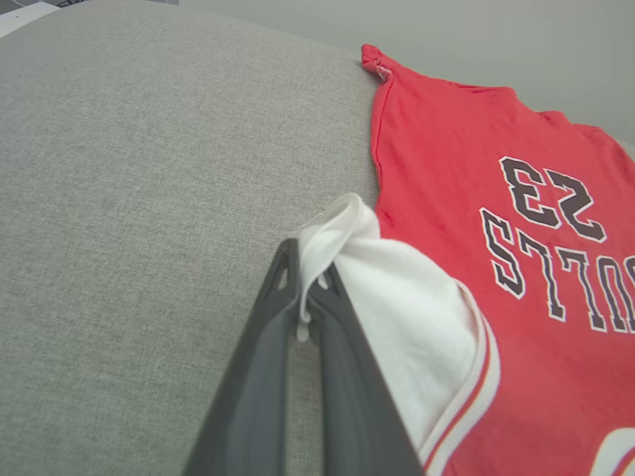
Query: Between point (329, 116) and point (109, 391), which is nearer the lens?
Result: Point (109, 391).
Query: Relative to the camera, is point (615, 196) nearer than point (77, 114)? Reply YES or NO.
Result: NO.
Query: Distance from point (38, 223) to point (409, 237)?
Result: 219 mm.
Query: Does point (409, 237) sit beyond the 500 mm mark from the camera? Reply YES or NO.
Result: NO.
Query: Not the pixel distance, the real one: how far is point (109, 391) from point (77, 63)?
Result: 269 mm.
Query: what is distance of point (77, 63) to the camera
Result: 248 mm.
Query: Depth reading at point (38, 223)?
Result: 162 mm.
